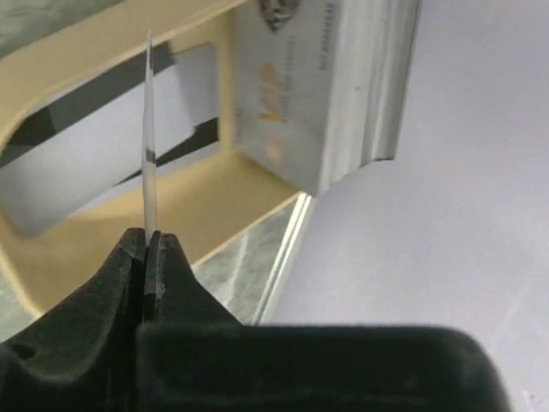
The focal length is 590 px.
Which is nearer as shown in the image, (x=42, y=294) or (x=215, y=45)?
(x=42, y=294)

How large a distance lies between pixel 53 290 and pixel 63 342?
5.95 inches

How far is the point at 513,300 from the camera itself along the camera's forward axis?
0.334m

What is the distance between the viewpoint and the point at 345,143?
234 mm

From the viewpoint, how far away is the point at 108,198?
23.9 cm

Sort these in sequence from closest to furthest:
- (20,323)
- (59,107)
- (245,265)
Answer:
(59,107) < (20,323) < (245,265)

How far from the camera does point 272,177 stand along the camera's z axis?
25.8 cm

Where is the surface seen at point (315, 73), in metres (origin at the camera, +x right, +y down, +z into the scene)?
(0.014, -0.048, 0.214)

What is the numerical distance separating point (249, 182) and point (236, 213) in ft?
0.053

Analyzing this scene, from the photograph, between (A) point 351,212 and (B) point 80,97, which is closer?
(B) point 80,97

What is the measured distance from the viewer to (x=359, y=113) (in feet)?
0.759

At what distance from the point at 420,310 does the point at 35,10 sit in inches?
10.95

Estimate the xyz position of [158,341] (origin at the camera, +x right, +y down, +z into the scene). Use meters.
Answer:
(-0.007, 0.008, 0.033)

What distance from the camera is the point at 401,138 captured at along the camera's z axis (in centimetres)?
36.7

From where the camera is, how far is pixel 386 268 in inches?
15.00

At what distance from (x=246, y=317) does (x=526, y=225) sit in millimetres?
163

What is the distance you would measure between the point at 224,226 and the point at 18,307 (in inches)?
3.77

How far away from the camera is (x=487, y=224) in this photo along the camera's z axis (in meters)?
0.339

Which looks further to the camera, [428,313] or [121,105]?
[428,313]

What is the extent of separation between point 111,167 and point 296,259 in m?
0.210

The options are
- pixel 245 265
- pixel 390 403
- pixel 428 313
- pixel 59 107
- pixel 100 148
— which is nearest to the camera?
pixel 390 403

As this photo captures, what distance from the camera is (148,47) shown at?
173 millimetres

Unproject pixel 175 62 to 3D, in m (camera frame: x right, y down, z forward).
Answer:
(-0.039, -0.056, 0.223)
